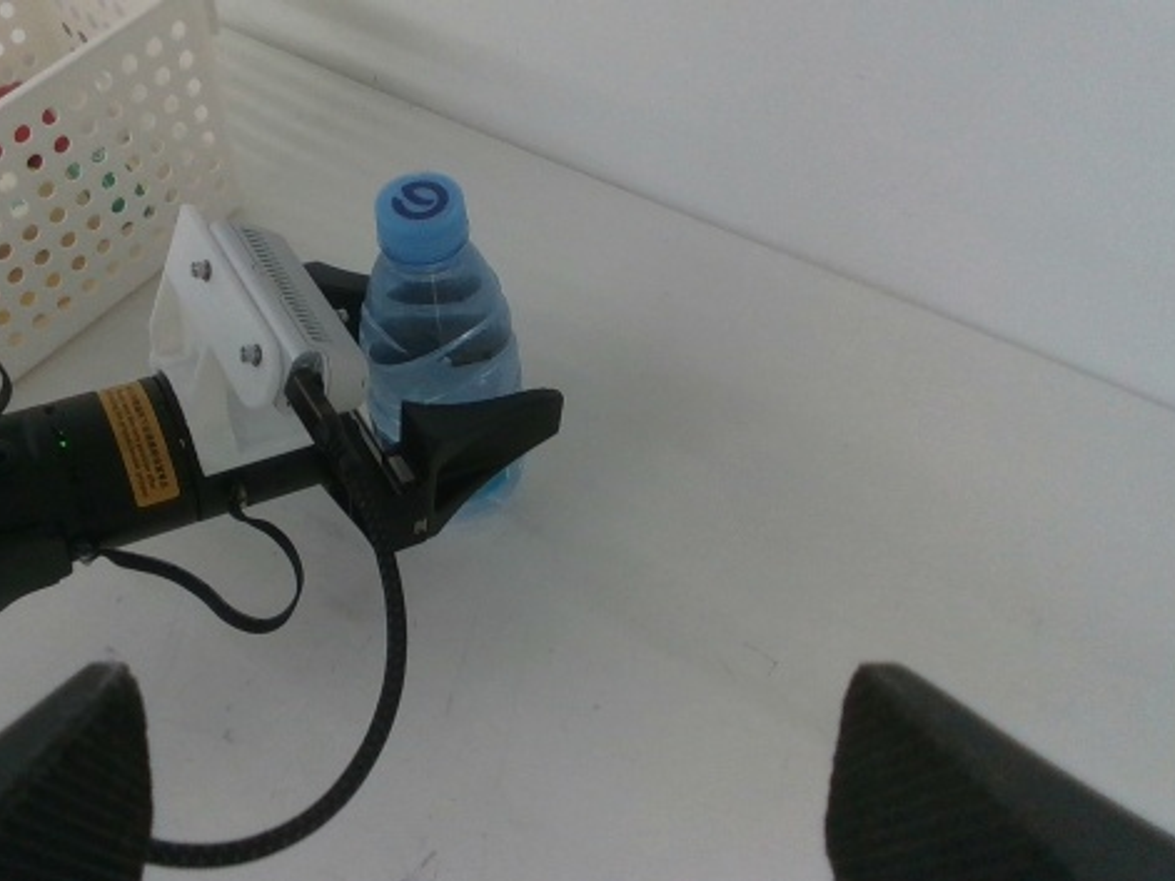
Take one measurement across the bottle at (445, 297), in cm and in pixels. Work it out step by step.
Actual span ≈ 5.1 cm
Edges: (363, 320), (498, 283)
Span in the image = √((498 − 363)² + (320 − 283)²) = 140 px
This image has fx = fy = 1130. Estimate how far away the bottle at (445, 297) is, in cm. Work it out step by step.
Depth = focal length × actual span ÷ span in the image = 1130 × 5.1 ÷ 140 = 41.2 cm
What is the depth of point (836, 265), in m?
0.578
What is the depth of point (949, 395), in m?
0.527
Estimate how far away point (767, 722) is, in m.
0.441
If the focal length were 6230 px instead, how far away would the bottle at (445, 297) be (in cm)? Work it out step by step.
Depth = focal length × actual span ÷ span in the image = 6230 × 5.1 ÷ 140 = 226.9 cm
